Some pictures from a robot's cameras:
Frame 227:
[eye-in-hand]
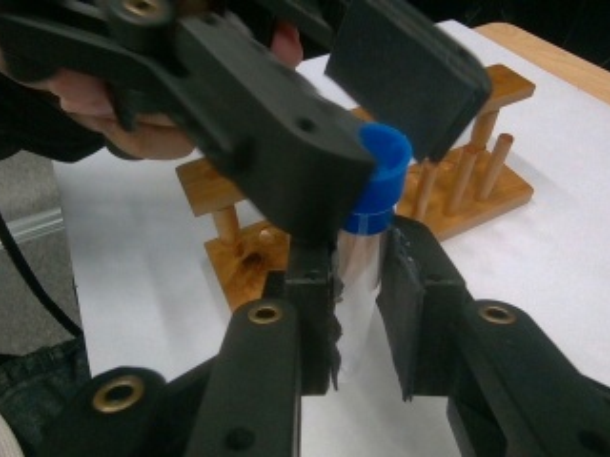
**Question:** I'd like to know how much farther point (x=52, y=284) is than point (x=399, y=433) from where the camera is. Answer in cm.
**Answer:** 85.8

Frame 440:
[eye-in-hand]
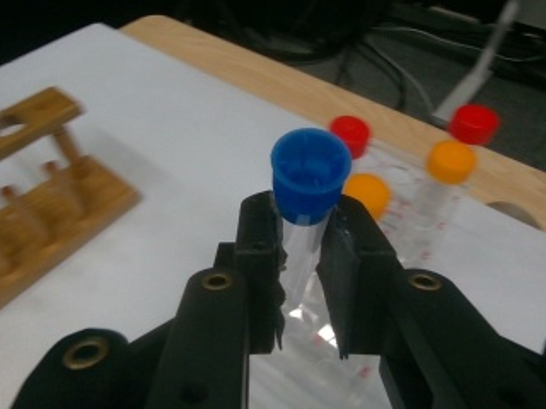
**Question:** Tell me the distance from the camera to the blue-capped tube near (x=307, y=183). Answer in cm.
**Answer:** 7.1

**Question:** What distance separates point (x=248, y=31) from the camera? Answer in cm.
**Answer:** 150.4

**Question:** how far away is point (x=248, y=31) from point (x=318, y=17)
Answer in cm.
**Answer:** 28.4

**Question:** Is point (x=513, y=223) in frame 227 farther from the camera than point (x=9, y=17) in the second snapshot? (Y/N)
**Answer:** N

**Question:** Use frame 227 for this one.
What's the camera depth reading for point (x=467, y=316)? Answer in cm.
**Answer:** 6.9

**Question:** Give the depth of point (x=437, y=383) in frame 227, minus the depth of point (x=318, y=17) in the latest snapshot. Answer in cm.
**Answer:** -137.3

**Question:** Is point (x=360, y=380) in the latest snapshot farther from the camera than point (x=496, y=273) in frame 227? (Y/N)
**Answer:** N

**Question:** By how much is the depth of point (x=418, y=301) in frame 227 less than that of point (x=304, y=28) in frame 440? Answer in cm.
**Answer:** 140.5

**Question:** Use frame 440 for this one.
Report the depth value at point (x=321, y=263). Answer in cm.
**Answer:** 9.6

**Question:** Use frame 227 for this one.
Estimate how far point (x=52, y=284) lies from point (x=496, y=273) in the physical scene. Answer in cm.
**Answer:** 111.7

